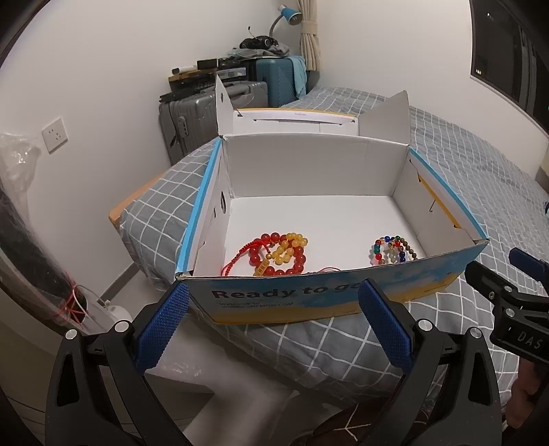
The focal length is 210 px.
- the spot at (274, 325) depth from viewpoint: 9.4 in
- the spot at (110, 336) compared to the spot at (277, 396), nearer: the spot at (110, 336)
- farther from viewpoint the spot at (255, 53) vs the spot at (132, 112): the spot at (255, 53)
